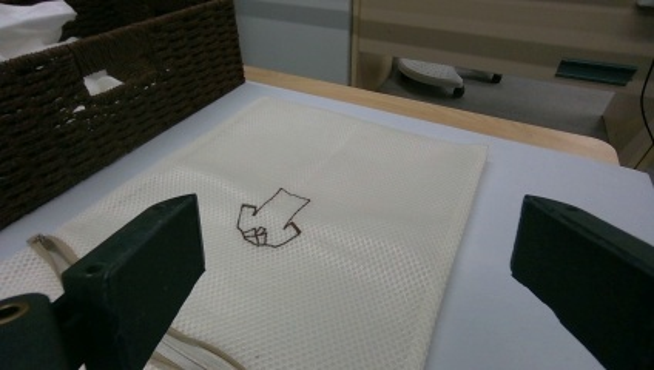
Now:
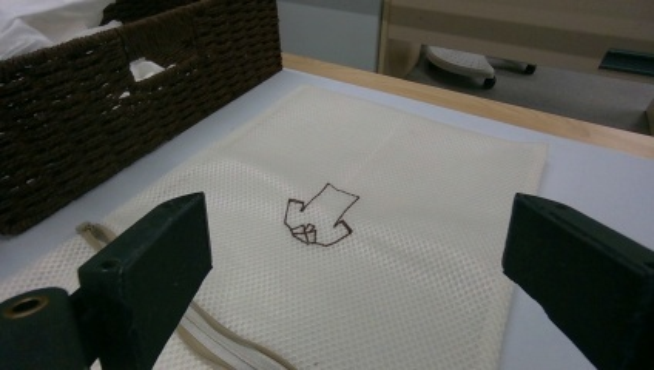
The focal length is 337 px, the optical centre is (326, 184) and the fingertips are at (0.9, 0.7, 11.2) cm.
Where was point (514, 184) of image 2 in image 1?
[455, 182]
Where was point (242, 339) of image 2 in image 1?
[188, 338]
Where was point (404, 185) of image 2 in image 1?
[354, 188]
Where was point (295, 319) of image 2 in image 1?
[241, 317]
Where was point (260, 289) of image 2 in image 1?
[209, 290]
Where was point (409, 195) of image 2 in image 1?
[357, 196]
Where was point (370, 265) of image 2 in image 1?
[317, 263]
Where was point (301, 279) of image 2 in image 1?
[249, 279]
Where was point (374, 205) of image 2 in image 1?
[323, 207]
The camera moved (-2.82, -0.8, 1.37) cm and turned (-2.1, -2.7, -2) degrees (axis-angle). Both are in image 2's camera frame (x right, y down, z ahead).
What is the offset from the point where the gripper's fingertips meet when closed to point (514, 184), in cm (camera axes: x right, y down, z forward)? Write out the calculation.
Same point in image 1: (455, 182)
Lens distortion: small
With the camera's turn undone = (455, 182) rotated by (2.1, 2.7, 2) degrees = (474, 174)
Parallax in x = 474 - 514 = -40 px
Pixels from centre = 474 - 326 = 148 px
Depth = (focal length * move right - pixels from centre * move ahead) / parallax = (337 * (-2.82) - 148 * 1.37) / (-40) = (-950.34 - 202.76) / (-40) = -1153.1 / (-40) = 28.8 cm
Right of the camera = (x - centre x) * depth / focal length = (514 - 326) * 28.8 / 337 = 16.1 cm
Down from the camera = (y - centre y) * depth / focal length = (184 - 184) * 28.8 / 337 = 0.0 cm
Offset = (right, down, depth) - fingertips = (16.1, 0.0, 28.8) - (0.9, 0.7, 11.2) = (15.2, -0.7, 17.6) cm
Would closing now pinch that exact spot? no
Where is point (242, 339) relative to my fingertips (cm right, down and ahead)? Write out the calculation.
Same point in image 1: (188, 338)
Lens distortion: small
With the camera's turn undone = (188, 338) rotated by (2.1, 2.7, 2) degrees = (203, 316)
Parallax in x = 203 - 242 = -39 px
Pixels from centre = 203 - 326 = -123 px
Depth = (focal length * move right - pixels from centre * move ahead) / parallax = (337 * (-2.82) - (-123) * 1.37) / (-39) = (-950.34 - (-168.51)) / (-39) = -781.83 / (-39) = 20.0 cm
Right of the camera = (x - centre x) * depth / focal length = (242 - 326) * 20.0 / 337 = -5.0 cm
Down from the camera = (y - centre y) * depth / focal length = (339 - 184) * 20.0 / 337 = 9.2 cm
Offset = (right, down, depth) - fingertips = (-5.0, 9.2, 20.0) - (0.9, 0.7, 11.2) = (-5.9, 8.5, 8.8) cm
Would closing now pinch that exact spot? no
